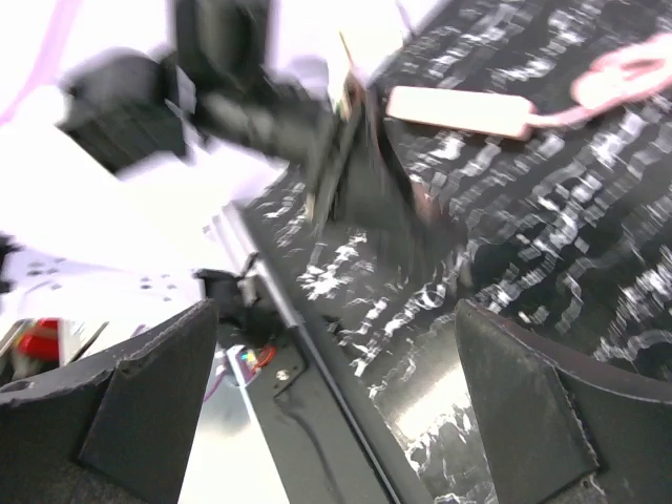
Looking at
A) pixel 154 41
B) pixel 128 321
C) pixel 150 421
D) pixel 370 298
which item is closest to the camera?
pixel 150 421

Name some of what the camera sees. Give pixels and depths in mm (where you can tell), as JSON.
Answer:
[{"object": "pink cable", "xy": [630, 68]}, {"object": "plug", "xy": [457, 110], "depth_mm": 539}]

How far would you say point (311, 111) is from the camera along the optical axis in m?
0.303

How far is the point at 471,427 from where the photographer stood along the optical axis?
421mm

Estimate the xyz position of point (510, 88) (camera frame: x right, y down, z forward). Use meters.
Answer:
(0.226, -0.222, 0.539)

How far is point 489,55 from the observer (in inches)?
22.84

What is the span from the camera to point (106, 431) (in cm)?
8.0

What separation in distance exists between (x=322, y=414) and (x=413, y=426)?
0.124 meters

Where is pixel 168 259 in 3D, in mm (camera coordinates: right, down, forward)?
(-350, 7, 837)

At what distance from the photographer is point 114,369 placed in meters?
0.086

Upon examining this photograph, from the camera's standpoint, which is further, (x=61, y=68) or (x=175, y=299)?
(x=61, y=68)

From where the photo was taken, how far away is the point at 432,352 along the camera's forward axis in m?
0.473

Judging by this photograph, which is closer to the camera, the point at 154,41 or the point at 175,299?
the point at 175,299

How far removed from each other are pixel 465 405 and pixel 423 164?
322 millimetres

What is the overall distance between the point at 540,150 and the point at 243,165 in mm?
518

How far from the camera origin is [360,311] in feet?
1.801

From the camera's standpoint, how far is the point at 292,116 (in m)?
0.302

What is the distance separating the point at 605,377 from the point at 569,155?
46.0 cm
